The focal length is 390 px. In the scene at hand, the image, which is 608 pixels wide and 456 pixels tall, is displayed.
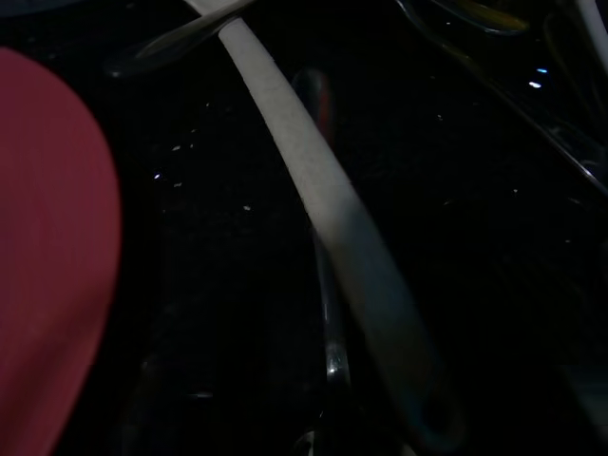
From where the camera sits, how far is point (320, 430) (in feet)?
0.256

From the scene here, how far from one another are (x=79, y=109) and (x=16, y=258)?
5.3cm

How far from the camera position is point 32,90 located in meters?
0.144

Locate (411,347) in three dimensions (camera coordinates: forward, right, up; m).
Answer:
(0.075, 0.020, -0.023)

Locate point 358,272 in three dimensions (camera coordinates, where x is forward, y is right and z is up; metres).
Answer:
(0.081, 0.011, -0.009)

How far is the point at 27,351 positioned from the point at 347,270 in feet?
0.259

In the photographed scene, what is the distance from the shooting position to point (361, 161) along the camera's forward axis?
0.123 m

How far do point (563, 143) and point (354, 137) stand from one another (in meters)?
0.065

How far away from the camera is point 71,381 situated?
0.084 metres

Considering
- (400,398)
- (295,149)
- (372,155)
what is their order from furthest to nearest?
(372,155) > (295,149) > (400,398)

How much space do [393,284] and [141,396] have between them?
0.203ft

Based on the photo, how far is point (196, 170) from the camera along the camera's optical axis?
125 millimetres

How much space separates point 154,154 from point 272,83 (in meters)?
0.047

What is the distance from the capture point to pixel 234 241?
4.36 inches

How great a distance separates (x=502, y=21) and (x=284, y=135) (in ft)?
0.326

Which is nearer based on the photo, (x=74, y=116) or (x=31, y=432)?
(x=31, y=432)

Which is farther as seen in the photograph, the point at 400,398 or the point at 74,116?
the point at 74,116

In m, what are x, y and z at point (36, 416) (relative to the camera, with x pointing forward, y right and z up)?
(0.080, -0.056, -0.039)

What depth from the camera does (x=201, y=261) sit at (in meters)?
0.108

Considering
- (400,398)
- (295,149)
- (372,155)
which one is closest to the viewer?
(400,398)

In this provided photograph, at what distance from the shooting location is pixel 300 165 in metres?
0.095

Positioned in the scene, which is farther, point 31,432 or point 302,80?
point 302,80

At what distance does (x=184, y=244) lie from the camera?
11.2 centimetres
